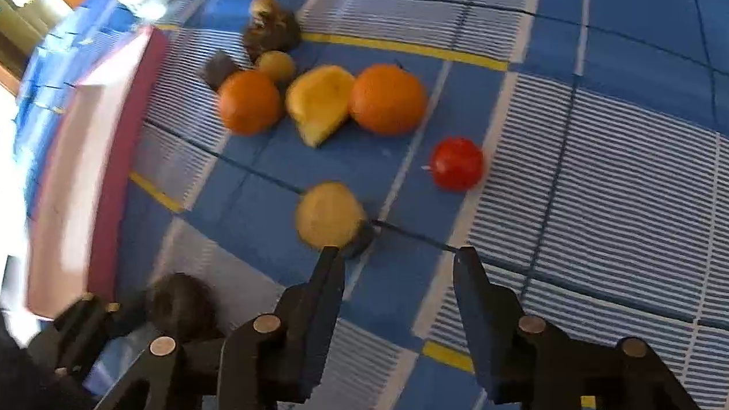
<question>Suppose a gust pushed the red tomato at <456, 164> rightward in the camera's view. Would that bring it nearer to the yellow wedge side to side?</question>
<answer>no</answer>
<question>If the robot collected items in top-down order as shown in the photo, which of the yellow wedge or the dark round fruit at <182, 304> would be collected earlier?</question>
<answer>the yellow wedge</answer>
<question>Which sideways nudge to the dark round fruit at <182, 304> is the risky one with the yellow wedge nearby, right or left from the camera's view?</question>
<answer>right</answer>
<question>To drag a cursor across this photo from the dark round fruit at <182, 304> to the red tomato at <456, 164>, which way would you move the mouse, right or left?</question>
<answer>right</answer>
